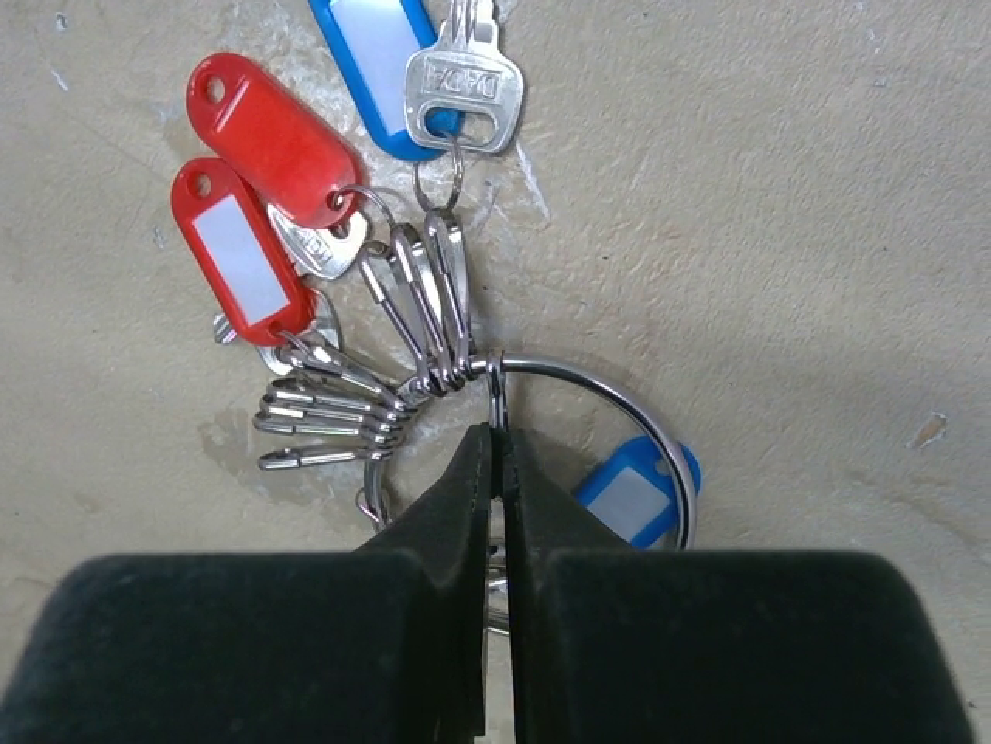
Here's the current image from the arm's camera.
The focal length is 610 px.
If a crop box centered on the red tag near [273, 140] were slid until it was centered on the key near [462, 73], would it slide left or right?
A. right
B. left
A
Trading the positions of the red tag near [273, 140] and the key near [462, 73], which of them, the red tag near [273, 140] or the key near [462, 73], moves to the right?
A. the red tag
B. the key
A
